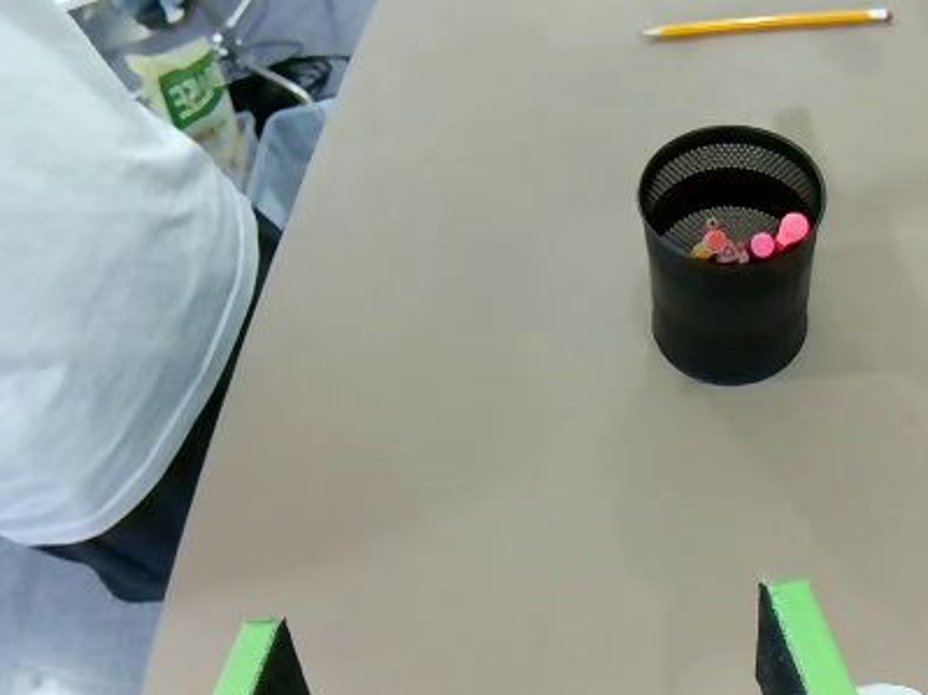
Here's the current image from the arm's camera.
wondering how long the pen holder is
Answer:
12.5 centimeters
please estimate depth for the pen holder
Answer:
37.1 centimeters
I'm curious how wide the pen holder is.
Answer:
7.0 centimeters
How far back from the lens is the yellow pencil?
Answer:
53.2 centimeters
